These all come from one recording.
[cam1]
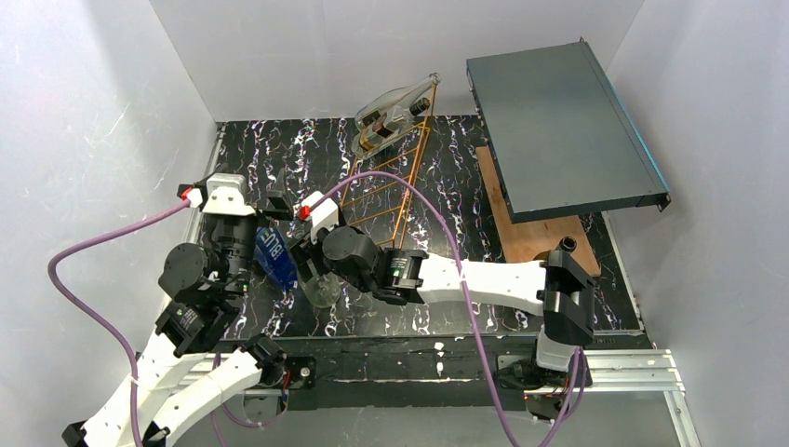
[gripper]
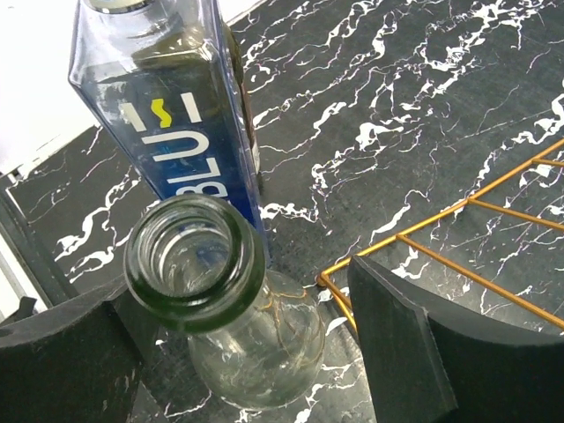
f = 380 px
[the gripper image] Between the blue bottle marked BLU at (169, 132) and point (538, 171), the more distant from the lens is point (538, 171).
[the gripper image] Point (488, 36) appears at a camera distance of 50.4 cm.
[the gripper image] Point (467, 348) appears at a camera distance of 6.6 cm.
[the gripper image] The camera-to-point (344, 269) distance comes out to 38.3 cm.
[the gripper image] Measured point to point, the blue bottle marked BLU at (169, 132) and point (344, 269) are 25.8 cm apart.
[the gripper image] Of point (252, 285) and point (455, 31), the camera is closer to point (252, 285).
